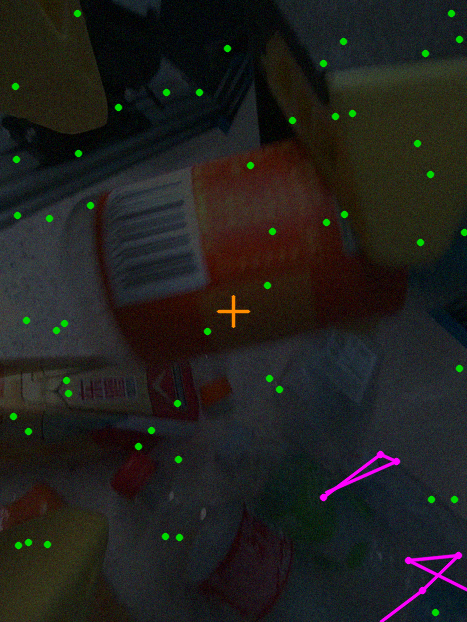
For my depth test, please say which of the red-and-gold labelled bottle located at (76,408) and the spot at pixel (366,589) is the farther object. spot at pixel (366,589)
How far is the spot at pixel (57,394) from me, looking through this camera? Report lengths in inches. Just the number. 9.0
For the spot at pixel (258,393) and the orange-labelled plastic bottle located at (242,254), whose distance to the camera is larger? spot at pixel (258,393)
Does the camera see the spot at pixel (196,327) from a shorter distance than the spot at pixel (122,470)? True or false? true
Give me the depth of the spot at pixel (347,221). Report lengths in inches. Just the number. 3.5
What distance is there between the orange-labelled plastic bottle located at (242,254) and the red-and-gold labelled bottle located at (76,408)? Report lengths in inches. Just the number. 7.2
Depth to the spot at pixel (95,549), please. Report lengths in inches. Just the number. 3.2
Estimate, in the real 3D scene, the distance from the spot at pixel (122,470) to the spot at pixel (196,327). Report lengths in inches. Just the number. 7.5
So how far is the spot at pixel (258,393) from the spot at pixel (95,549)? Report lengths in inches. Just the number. 12.5
